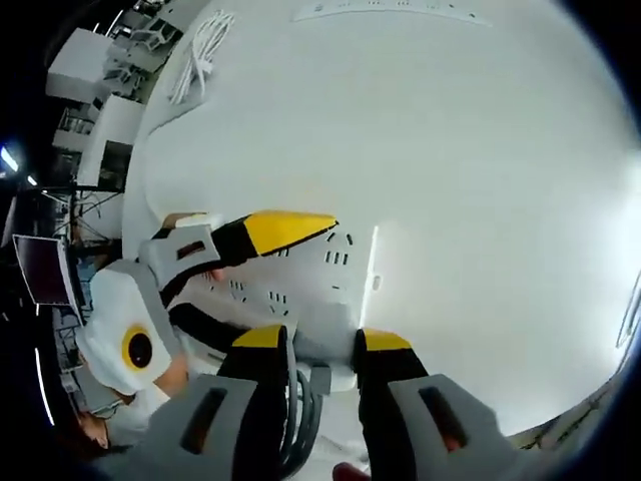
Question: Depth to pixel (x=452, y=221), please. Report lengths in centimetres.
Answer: 15.6

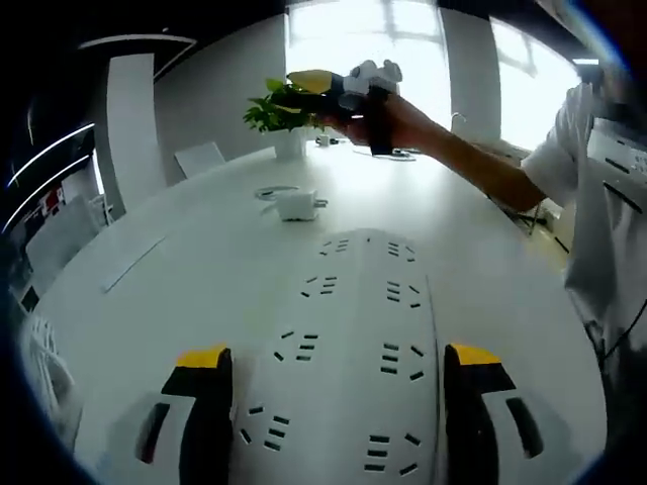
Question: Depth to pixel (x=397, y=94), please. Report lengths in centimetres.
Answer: 23.7

